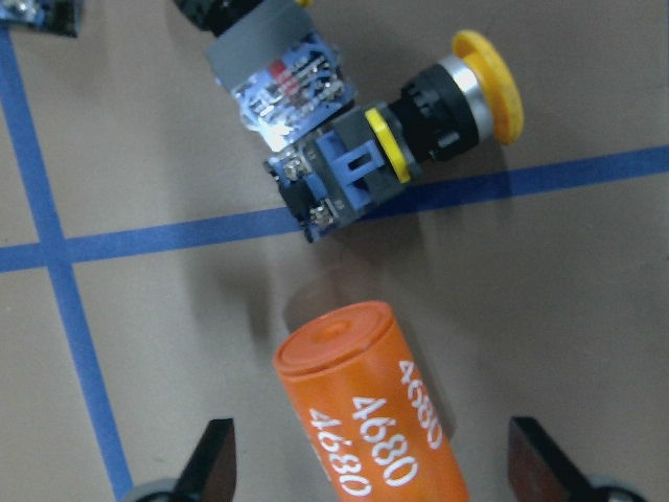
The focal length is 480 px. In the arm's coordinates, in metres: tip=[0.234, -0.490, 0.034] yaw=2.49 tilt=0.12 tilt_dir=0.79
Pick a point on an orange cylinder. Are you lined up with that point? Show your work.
Orange cylinder: pixel (347, 370)
Spot straight below the gripper: (374, 426)
Gap right in the image ≈ -0.009 m
Gap up in the image ≈ 0.023 m
Image right, in the arm's axes = (cos(yaw), sin(yaw)) = (cos(2.49), sin(2.49)) = (-0.795, 0.606)
Image up, in the arm's axes = (-sin(yaw), cos(yaw)) = (-0.606, -0.795)
Move = gap right × image right + gap up × image up = -0.009 × (-0.795, 0.606) + 0.023 × (-0.606, -0.795) = (-0.007, -0.024) m
Goal = tip + move = (0.234, -0.490) + (-0.007, -0.024) = (0.227, -0.514) m
Length of the move = √((-0.007)² + (-0.024)²) = 0.025 m
Lined up (within 0.02 m)? 0.025 ≥ 0.02, so no
